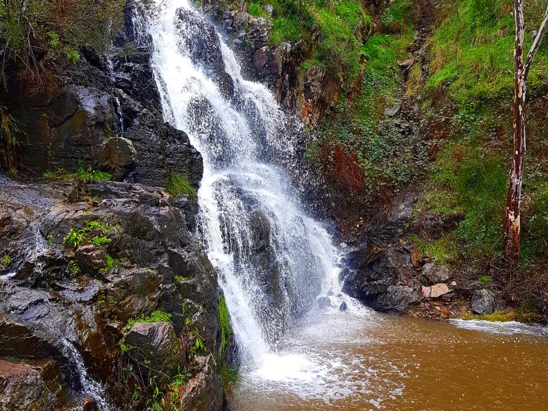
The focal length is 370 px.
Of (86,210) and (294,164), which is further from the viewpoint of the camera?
(294,164)

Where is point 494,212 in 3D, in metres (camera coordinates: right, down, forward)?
(6.25, 0.20, 10.34)

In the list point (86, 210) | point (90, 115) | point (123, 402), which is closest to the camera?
point (123, 402)

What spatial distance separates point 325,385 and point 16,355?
14.1 ft

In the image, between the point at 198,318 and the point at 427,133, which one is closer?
the point at 198,318

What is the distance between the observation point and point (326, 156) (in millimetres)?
13734

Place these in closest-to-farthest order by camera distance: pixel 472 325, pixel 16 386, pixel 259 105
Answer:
pixel 16 386, pixel 472 325, pixel 259 105

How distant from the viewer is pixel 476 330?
8.20 meters

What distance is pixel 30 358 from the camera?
3.43 metres

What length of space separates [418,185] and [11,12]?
37.7 feet

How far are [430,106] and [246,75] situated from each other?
7166 millimetres

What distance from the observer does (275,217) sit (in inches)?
381

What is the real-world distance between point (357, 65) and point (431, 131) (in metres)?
4.99

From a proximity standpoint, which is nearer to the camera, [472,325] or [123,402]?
[123,402]

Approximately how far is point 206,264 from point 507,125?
11.0 meters

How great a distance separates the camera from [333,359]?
6.73 meters

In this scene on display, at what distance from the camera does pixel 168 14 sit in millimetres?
12906

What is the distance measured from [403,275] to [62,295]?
8.86 meters

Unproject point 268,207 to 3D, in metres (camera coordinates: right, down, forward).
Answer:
(-0.14, 0.06, 9.73)

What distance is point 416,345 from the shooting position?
294 inches

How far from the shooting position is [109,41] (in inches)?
392

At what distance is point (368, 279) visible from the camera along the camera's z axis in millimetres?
10602

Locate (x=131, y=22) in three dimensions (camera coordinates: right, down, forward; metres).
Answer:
(-4.45, -5.73, 11.45)
